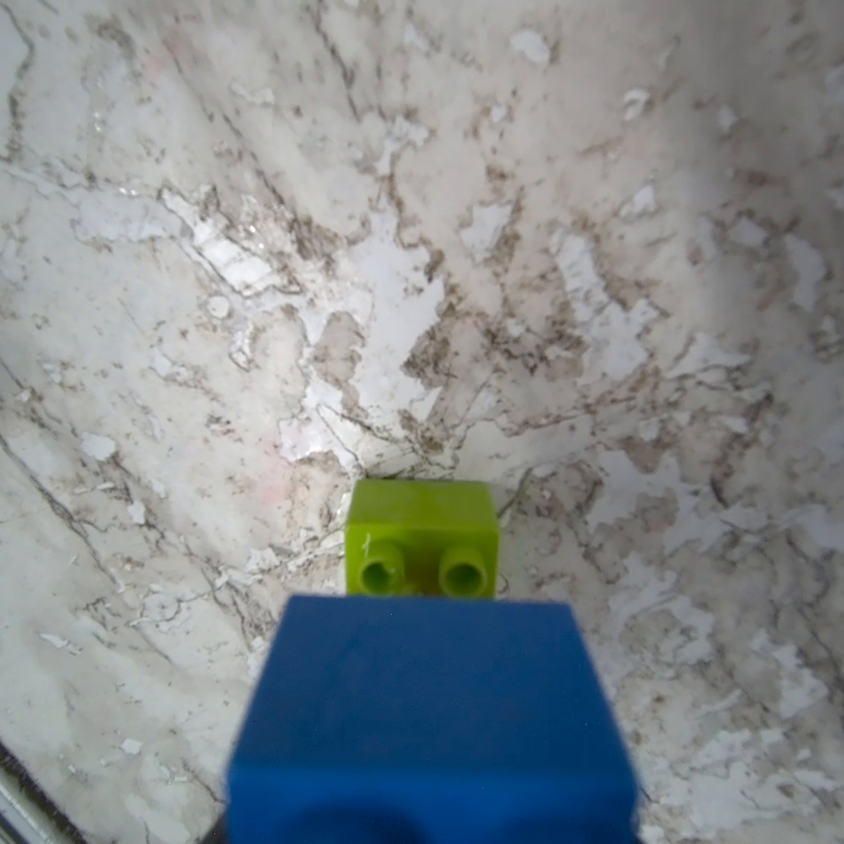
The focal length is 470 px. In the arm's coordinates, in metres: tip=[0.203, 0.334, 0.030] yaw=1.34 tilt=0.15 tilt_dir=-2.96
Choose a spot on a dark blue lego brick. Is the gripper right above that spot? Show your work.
Dark blue lego brick: pixel (399, 754)
Going straight down, the gripper lands at: (415, 588)
Error right in the picture ≈ 0.001 m
Error up in the picture ≈ 0.030 m (measured parallel to the ground, though from here the point appears below the landing spot)
Picture right, in the arm's axes = (cos(yaw), sin(yaw)) = (cos(1.34), sin(1.34)) = (0.229, 0.973)
Picture up, in the arm's axes = (-sin(yaw), cos(yaw)) = (-0.973, 0.229)
Move = error right · picture right + error up · picture up = 0.001 · (0.229, 0.973) + 0.030 · (-0.973, 0.229) = (-0.029, 0.008) m
New position = tip + move = (0.203, 0.334) + (-0.029, 0.008) = (0.174, 0.342) m
Distance to move = √((-0.029)² + 0.008²) = 0.030 m
Lined up (within 0.02 m)? 0.030 ≥ 0.02, so no
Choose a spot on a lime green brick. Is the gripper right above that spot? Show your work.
Lime green brick: pixel (423, 529)
Going straight down, the gripper lands at: (415, 588)
Error right in the picture ≈ 0.002 m
Error up in the picture ≈ 0.029 m
Picture right, in the arm's axes = (cos(yaw), sin(yaw)) = (cos(1.34), sin(1.34)) = (0.229, 0.973)
Picture up, in the arm's axes = (-sin(yaw), cos(yaw)) = (-0.973, 0.229)
Move = error right · picture right + error up · picture up = 0.002 · (0.229, 0.973) + 0.029 · (-0.973, 0.229) = (-0.028, 0.009) m
New position = tip + move = (0.203, 0.334) + (-0.028, 0.009) = (0.175, 0.343) m
Distance to move = √((-0.028)² + 0.009²) = 0.029 m
Lined up (within 0.02 m)? 0.029 ≥ 0.02, so no
